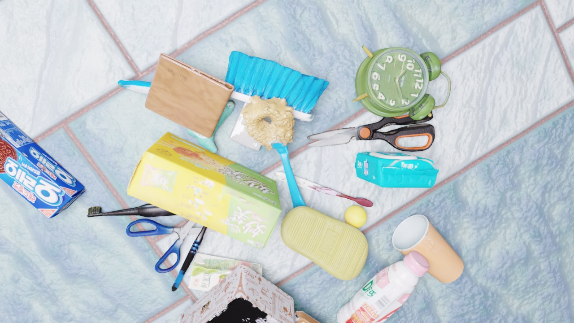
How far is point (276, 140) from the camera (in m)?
0.65
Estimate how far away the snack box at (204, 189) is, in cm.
63.7
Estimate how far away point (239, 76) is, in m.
0.61
